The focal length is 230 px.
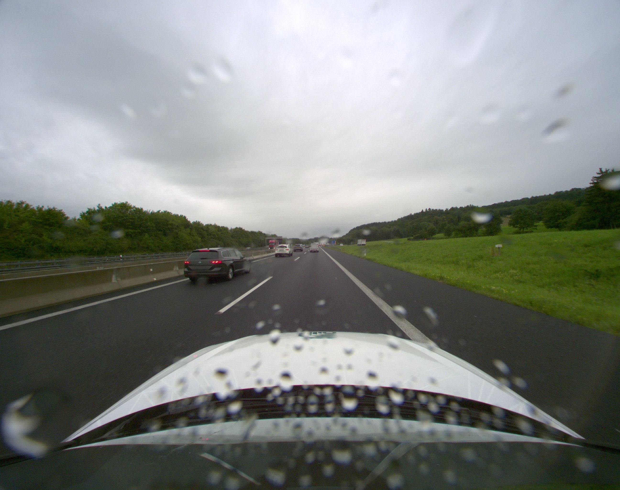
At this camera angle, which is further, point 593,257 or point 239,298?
point 593,257

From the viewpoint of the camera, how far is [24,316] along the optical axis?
5288 mm

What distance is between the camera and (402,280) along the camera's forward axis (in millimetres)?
9635

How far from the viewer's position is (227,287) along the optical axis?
8537 millimetres

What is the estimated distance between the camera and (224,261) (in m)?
9.55

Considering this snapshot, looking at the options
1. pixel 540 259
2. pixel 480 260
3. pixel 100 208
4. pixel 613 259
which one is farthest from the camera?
pixel 100 208

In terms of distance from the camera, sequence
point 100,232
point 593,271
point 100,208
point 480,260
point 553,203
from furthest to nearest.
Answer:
point 553,203 > point 100,208 > point 100,232 > point 480,260 > point 593,271

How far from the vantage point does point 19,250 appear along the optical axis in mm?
37027

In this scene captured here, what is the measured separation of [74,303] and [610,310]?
1282cm

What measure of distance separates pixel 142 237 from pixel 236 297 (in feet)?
233

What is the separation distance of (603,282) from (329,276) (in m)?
9.05

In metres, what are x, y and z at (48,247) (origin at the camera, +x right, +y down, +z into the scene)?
(-46.22, 0.58, 40.34)

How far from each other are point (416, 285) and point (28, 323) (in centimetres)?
1026

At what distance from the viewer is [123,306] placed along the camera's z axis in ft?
19.9

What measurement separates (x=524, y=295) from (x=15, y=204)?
240ft

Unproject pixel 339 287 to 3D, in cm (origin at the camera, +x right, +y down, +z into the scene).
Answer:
(89, 154, 826)

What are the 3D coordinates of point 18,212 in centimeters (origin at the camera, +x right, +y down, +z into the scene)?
(-5606, -591, 4397)

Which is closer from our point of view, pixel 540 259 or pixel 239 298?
pixel 239 298

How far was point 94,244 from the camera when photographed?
1884 inches

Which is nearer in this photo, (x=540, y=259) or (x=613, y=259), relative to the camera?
(x=613, y=259)

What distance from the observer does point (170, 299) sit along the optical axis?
6719 millimetres

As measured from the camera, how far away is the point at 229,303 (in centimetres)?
608

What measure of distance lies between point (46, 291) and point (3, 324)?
1689 millimetres
